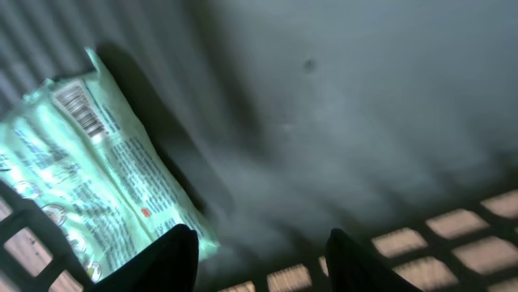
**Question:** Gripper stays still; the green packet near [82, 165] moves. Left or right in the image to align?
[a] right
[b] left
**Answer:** [a]

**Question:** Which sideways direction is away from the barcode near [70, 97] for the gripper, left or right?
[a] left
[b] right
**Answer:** [b]

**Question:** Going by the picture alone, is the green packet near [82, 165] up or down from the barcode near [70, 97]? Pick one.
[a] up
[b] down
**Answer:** [b]

